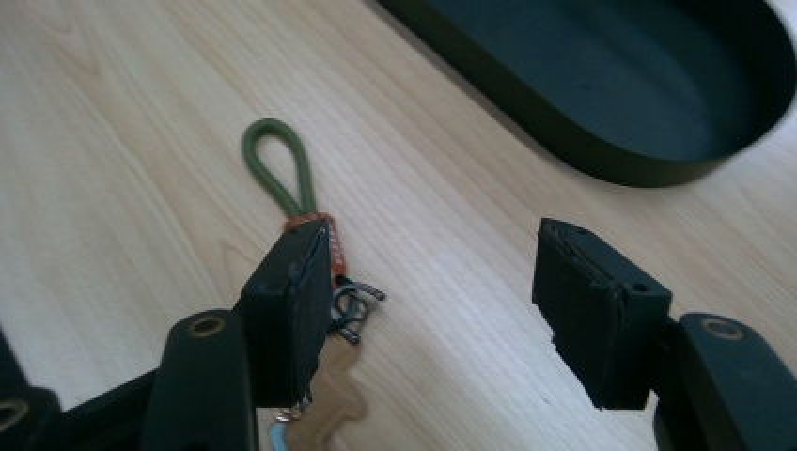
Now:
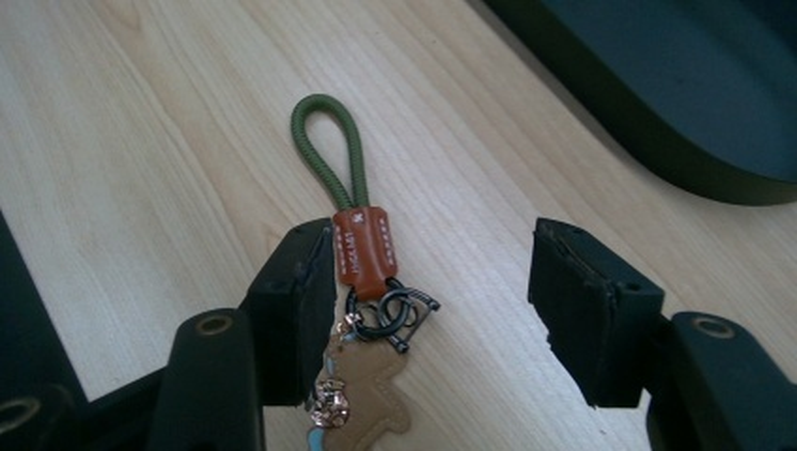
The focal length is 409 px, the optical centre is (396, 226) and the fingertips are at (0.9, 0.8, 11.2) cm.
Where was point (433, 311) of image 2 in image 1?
[380, 302]
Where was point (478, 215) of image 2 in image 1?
[418, 214]
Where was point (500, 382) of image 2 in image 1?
[449, 364]
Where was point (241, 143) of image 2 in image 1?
[197, 168]
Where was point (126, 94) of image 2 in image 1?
[86, 132]
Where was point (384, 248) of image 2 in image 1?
[333, 250]
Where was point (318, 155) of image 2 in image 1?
[269, 172]
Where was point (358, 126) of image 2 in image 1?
[304, 145]
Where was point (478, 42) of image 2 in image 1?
[409, 66]
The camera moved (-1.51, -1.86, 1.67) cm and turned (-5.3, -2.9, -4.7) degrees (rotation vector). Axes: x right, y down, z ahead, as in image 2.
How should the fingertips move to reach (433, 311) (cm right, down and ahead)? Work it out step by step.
Match in image 1: (380, 302)
Lens distortion: small
With the camera's turn undone = (380, 302) rotated by (5.3, 2.9, 4.7) degrees = (396, 263)
Shift in y = 263 - 311 = -48 px
Pixels from centre = 263 - 226 = 37 px
Depth = (focal length * move down - pixels from centre * move ahead) / shift = (409 * (-1.86) - 37 * 1.67) / (-48) = (-760.74 - 61.79) / (-48) = -822.53 / (-48) = 17.1 cm
Right of the camera = (x - centre x) * depth / focal length = (433 - 396) * 17.1 / 409 = 1.5 cm
Down from the camera = (y - centre y) * depth / focal length = (311 - 226) * 17.1 / 409 = 3.6 cm
Offset = (right, down, depth) - fingertips = (1.5, 3.6, 17.1) - (0.9, 0.8, 11.2) = (0.6, 2.8, 5.9) cm
Would the fingertips close on that exact spot? no
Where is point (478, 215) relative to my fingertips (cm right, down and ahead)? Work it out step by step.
Match in image 1: (418, 214)
Lens distortion: small
With the camera's turn undone = (418, 214) rotated by (5.3, 2.9, 4.7) degrees = (442, 179)
Shift in x = 442 - 478 = -36 px
Pixels from centre = 442 - 396 = 46 px
Depth = (focal length * move right - pixels from centre * move ahead) / shift = (409 * (-1.51) - 46 * 1.67) / (-36) = (-617.59 - 76.82) / (-36) = -694.41 / (-36) = 19.3 cm
Right of the camera = (x - centre x) * depth / focal length = (478 - 396) * 19.3 / 409 = 3.9 cm
Down from the camera = (y - centre y) * depth / focal length = (215 - 226) * 19.3 / 409 = -0.5 cm
Offset = (right, down, depth) - fingertips = (3.9, -0.5, 19.3) - (0.9, 0.8, 11.2) = (3.0, -1.3, 8.1) cm
Would the fingertips close on that exact spot? no
